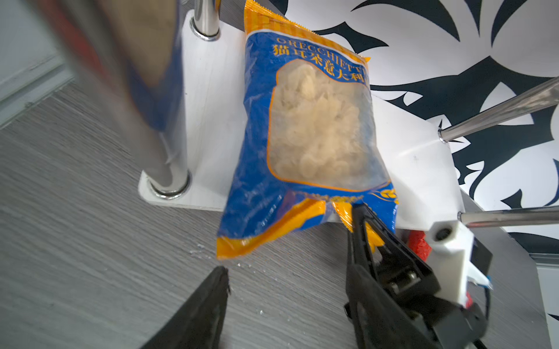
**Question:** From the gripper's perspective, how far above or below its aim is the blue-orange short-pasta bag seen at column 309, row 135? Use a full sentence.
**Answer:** In the wrist view, the vertical jog that puts the tool tip in line with the blue-orange short-pasta bag seen at column 309, row 135 is 3.0 centimeters up.

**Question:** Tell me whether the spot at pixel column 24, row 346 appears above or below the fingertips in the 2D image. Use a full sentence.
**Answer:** In the 2D image, the spot at pixel column 24, row 346 is below the fingertips.

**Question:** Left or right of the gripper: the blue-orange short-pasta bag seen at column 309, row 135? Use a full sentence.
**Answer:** The blue-orange short-pasta bag seen at column 309, row 135 lies to the gripper's right.

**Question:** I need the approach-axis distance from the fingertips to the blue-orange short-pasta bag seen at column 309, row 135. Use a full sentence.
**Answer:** The axial distance from the jaws to the blue-orange short-pasta bag seen at column 309, row 135 is 11.5 centimeters.

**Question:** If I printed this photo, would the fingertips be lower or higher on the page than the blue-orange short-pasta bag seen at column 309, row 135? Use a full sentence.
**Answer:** In the photo, the fingertips appear lower than the blue-orange short-pasta bag seen at column 309, row 135.

